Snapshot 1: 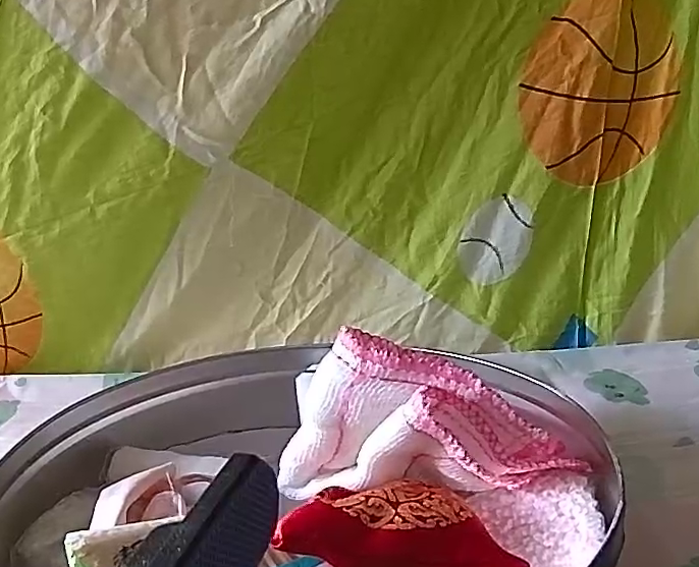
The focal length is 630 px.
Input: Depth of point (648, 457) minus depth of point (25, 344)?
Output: -19.6cm
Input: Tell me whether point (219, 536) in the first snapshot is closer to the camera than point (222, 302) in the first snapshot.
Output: yep
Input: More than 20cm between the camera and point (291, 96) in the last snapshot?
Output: yep
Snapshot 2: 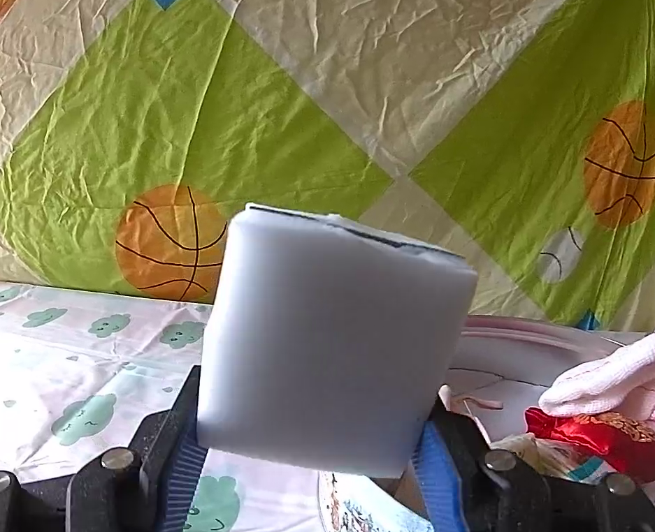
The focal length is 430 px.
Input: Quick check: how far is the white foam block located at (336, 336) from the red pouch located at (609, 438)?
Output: 18.0cm
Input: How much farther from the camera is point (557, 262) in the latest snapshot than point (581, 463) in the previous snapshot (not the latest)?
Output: 24.2cm
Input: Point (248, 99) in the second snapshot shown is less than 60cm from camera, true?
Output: yep
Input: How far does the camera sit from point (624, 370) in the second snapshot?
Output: 20.3cm
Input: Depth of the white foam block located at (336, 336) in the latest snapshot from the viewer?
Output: 8.7cm
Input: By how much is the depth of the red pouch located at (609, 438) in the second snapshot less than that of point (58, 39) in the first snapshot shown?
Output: 25.5cm
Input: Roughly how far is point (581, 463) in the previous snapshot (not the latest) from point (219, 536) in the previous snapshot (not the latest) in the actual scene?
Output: 18.0cm
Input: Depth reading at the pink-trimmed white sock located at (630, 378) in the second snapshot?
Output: 20.3cm
